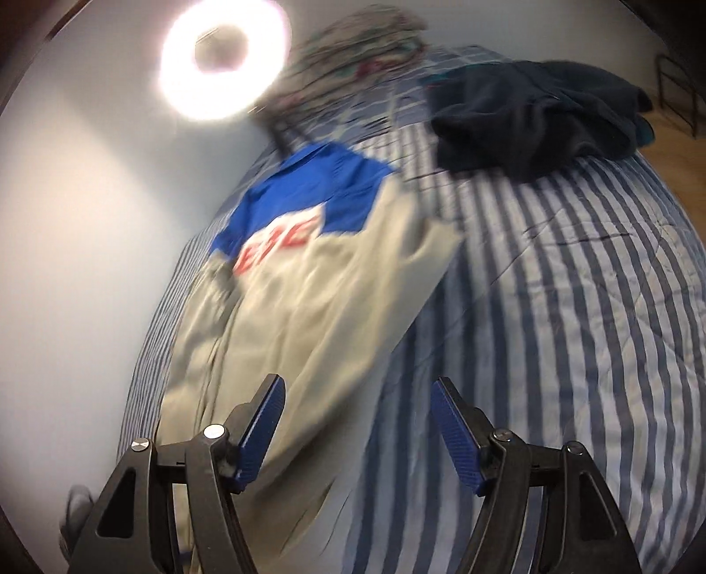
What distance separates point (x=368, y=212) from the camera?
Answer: 28.0 centimetres from the camera.
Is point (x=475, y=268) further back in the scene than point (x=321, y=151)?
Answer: no
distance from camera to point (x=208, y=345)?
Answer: About 30.0 centimetres.
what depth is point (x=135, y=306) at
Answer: That's 55.8 centimetres.
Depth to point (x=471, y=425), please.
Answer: Close to 7.4 centimetres.
